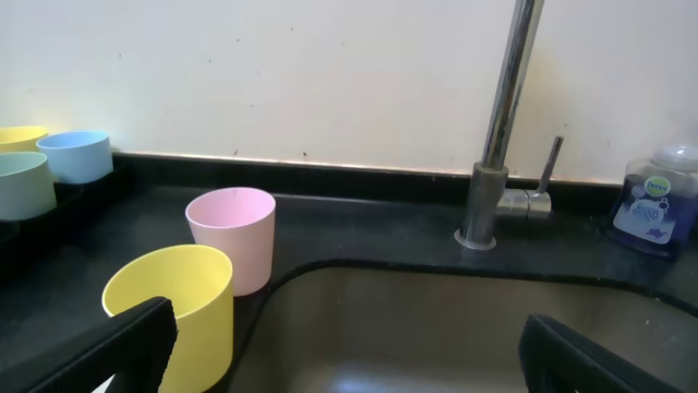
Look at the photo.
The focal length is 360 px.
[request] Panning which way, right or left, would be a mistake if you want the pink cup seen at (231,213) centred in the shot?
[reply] Right.
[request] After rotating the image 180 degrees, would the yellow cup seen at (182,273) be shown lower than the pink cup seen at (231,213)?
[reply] No.
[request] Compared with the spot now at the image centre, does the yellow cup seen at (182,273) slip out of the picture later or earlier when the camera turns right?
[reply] Earlier.
